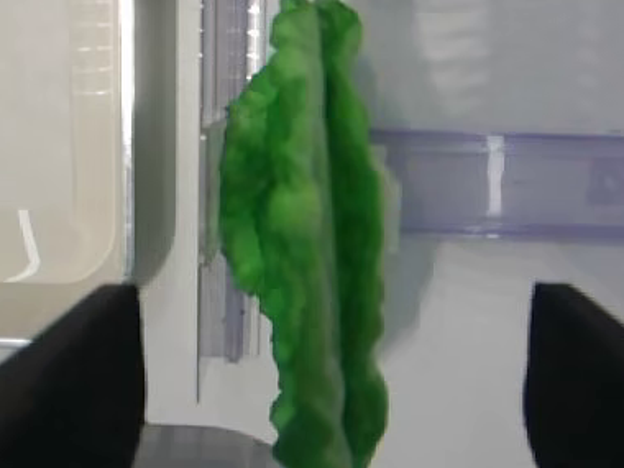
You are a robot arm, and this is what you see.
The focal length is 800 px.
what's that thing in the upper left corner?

it looks like part of a beige tray or container with a shiny rim.

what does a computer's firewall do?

blocks unwanted network traffic

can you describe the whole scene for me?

a long, frilly green leaf-like item with a paler strip down its middle runs from the top to the bottom of the view. behind it are a white surface, some clear plastic edges and a beige tray on the left. two blurry dark shapes, probably gripper fingers, poke in from the lower left and right.

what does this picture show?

a ruffled green piece that looks like a lettuce leaf, seen close up between two dark gripper fingers with pale plastic trays or containers behind it.

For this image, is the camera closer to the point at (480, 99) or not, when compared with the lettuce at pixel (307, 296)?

no

